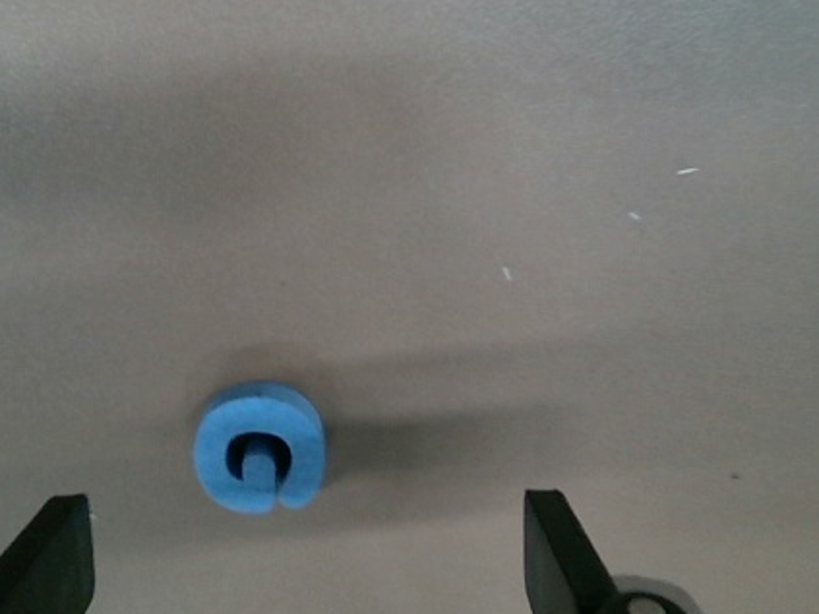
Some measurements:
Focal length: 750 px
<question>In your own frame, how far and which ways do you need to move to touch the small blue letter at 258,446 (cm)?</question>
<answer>Shift 1.3 cm to the left, 0.6 cm up and 2.0 cm forward.</answer>
